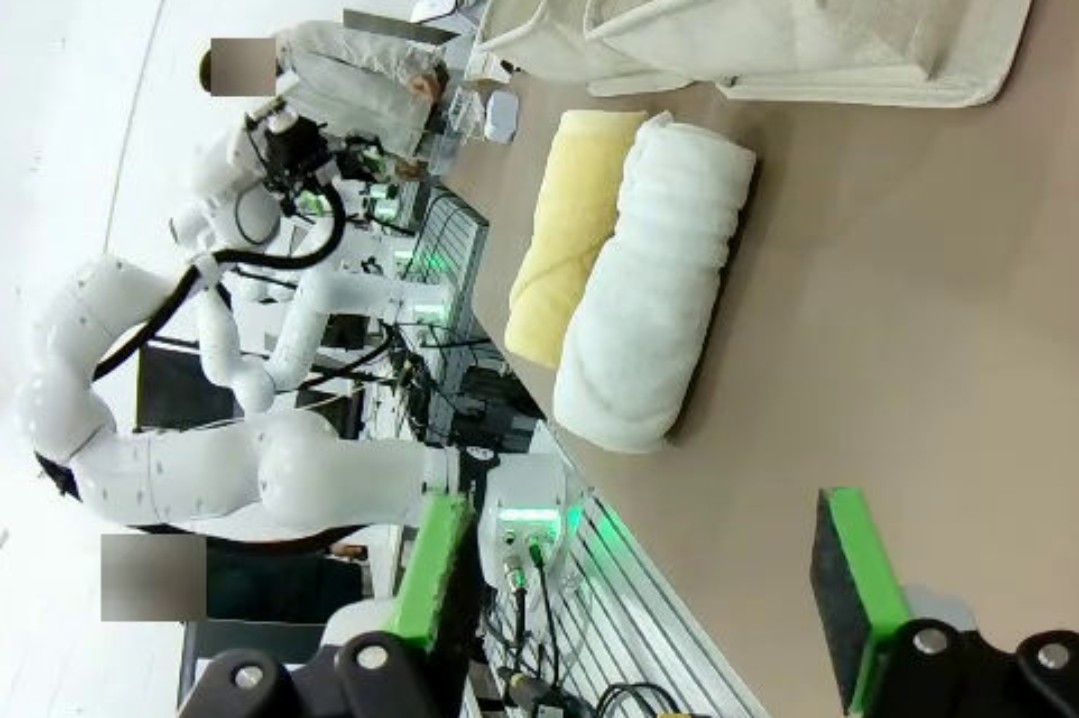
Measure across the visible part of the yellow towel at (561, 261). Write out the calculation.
Real size ≈ 20.8 cm
Opposite edges: (533, 360), (603, 114)
Size in the image = √((603 - 533)² + (360 - 114)²) = 256 px
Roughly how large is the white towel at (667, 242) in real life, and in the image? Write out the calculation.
Real size ≈ 20.4 cm
Opposite edges: (599, 443), (706, 131)
Size in the image = √((706 - 599)² + (443 - 131)²) = 330 px
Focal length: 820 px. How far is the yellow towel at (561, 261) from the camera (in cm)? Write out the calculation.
Depth = focal length × real size / size in the image = 820 × 20.8 / 256 = 66.6 cm
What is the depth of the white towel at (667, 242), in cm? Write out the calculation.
Depth = focal length × real size / size in the image = 820 × 20.4 / 330 = 50.7 cm
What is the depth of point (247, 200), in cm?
97.3
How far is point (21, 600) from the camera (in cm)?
263.6
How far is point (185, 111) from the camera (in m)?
3.39
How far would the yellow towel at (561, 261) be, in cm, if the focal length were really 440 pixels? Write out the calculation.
Depth = focal length × real size / size in the image = 440 × 20.8 / 256 = 35.8 cm
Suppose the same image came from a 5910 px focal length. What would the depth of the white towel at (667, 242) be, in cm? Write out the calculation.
Depth = focal length × real size / size in the image = 5910 × 20.4 / 330 = 365.3 cm
